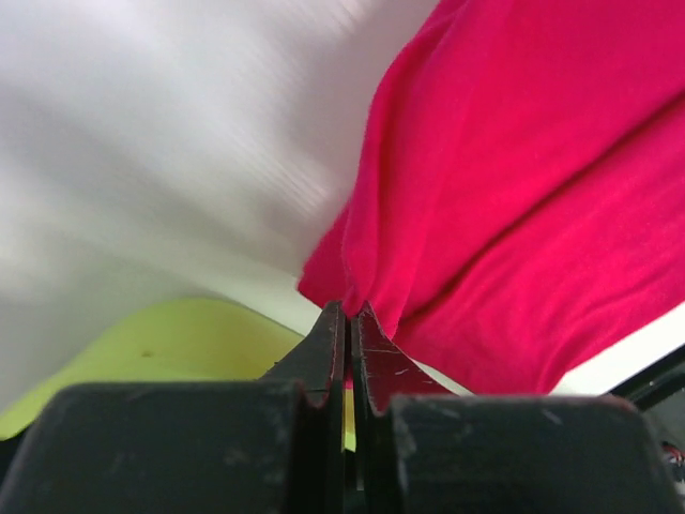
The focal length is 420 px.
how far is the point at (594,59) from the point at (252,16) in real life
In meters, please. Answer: 0.145 meters.
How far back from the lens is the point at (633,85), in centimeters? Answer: 18.7 centimeters.
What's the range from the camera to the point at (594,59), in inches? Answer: 7.1 inches.
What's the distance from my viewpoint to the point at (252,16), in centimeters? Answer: 15.9 centimeters.
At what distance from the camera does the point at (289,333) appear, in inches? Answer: 9.4 inches.
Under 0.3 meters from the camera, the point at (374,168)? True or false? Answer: True.
